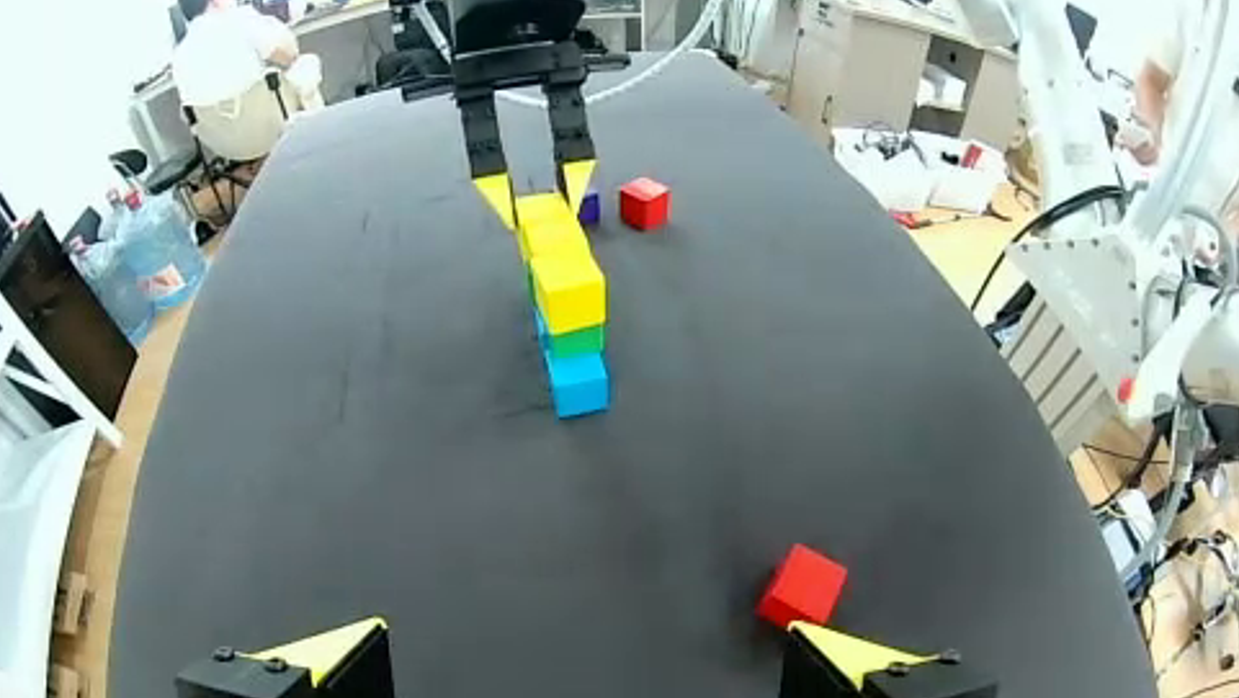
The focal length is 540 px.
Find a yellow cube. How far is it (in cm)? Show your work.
Pixel: (567, 279)
Edge pixels: (565, 253), (575, 327)
Apparent size = √((575 − 565)² + (327 − 253)²) = 75 px
Real size ≈ 3.9 cm
Depth = focal length × real size ÷ apparent size = 540 × 3.9 ÷ 75 = 28.1 cm
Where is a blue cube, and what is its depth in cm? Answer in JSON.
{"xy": [578, 379], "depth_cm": 30.1}
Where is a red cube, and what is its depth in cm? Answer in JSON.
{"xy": [802, 593], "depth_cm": 22.7}
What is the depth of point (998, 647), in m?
0.22
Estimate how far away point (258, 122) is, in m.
1.49
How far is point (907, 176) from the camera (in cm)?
166.0
